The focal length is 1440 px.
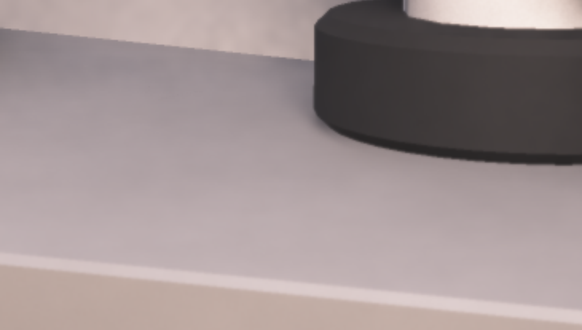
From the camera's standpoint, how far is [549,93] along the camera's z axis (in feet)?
1.30

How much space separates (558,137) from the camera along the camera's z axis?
15.64 inches

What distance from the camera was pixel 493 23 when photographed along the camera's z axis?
42.2 cm

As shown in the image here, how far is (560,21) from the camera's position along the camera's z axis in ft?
1.37

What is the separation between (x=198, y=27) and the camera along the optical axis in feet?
2.06

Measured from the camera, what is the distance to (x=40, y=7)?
682mm

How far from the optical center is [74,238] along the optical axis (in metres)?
0.33

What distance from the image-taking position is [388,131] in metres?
0.42
